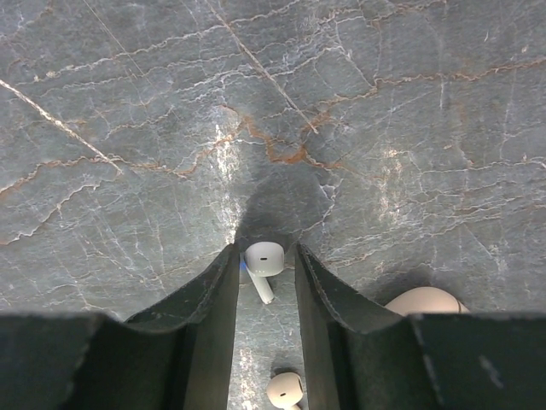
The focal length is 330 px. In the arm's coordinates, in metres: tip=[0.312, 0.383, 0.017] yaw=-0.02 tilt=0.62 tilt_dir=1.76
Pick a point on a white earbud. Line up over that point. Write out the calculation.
White earbud: at (263, 260)
Spot straight below the gripper: (267, 252)
Gap right in the image ≈ -0.001 m
Gap up in the image ≈ -0.003 m
Image right, in the arm's axes = (cos(yaw), sin(yaw)) = (cos(-0.02), sin(-0.02)) = (1.000, -0.020)
Image up, in the arm's axes = (-sin(yaw), cos(yaw)) = (0.020, 1.000)
Move = gap right × image right + gap up × image up = -0.001 × (1.000, -0.020) + (-0.003) × (0.020, 1.000) = (-0.001, -0.003) m
New position = tip + move = (0.312, 0.383) + (-0.001, -0.003) = (0.311, 0.380) m
Distance to move = √((-0.001)² + (-0.003)²) = 0.003 m
Lined up before the move (within 0.02 m)? 0.003 < 0.02, so yes
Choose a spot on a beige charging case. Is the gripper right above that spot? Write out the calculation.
Beige charging case: at (426, 301)
Spot straight below the gripper: (267, 252)
Gap right in the image ≈ 0.067 m
Gap up in the image ≈ -0.015 m
Image right, in the arm's axes = (cos(yaw), sin(yaw)) = (cos(-0.02), sin(-0.02)) = (1.000, -0.020)
Image up, in the arm's axes = (-sin(yaw), cos(yaw)) = (0.020, 1.000)
Move = gap right × image right + gap up × image up = 0.067 × (1.000, -0.020) + (-0.015) × (0.020, 1.000) = (0.067, -0.016) m
New position = tip + move = (0.312, 0.383) + (0.067, -0.016) = (0.379, 0.367) m
Distance to move = √(0.067² + (-0.016)²) = 0.069 m
Lined up (within 0.02 m)? 0.069 ≥ 0.02, so no
